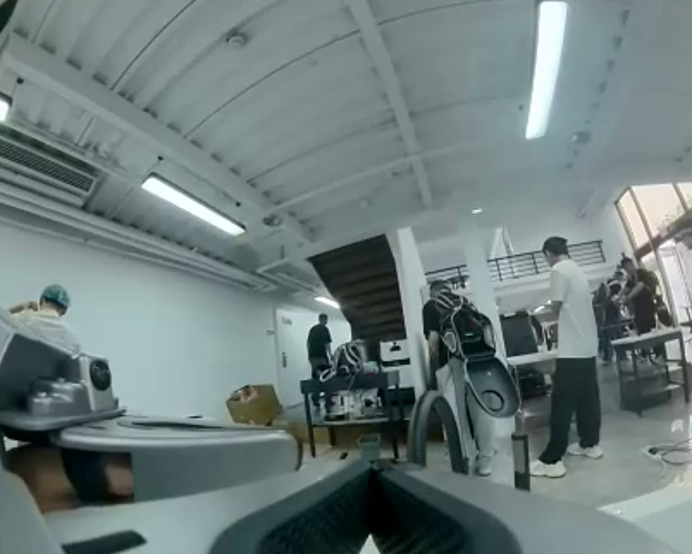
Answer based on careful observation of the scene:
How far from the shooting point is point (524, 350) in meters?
2.400

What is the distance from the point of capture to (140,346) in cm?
262.1

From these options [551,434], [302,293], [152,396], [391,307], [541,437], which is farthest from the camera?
[302,293]

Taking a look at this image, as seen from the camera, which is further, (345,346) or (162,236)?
(162,236)

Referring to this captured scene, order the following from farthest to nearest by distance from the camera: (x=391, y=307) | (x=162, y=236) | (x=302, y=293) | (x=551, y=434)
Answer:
(x=302, y=293), (x=391, y=307), (x=162, y=236), (x=551, y=434)

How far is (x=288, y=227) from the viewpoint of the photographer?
318.8 centimetres

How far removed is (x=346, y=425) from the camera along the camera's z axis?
2389 millimetres

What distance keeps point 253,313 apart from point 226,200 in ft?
7.423

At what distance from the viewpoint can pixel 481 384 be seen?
1.418 meters

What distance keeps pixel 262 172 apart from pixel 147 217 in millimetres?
1566

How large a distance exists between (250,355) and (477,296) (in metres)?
3.596

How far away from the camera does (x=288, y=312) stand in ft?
16.922

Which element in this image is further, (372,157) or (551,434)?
(372,157)

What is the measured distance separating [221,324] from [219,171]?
2372 mm

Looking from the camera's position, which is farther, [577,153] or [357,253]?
[357,253]

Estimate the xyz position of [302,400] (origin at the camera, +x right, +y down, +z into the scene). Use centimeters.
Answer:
(-94.4, 248.5, 489.2)

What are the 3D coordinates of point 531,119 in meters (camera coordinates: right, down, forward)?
(1.330, -1.254, 1.589)

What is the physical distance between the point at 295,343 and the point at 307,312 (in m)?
0.794

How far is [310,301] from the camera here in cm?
545.1

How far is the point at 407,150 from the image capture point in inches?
88.07

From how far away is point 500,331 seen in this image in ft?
7.520

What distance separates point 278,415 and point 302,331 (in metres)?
2.058

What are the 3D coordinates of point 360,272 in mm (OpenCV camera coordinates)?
(235, -74, 4228)
